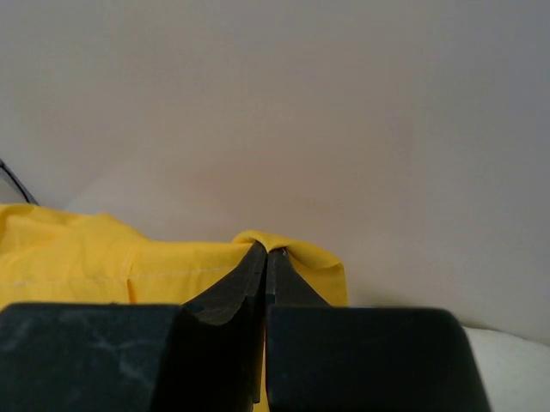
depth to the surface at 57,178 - 594 mm
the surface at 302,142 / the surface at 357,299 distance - 313 mm
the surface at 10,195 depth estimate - 723 mm
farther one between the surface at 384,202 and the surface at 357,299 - the surface at 357,299
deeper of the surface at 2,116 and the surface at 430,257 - the surface at 2,116
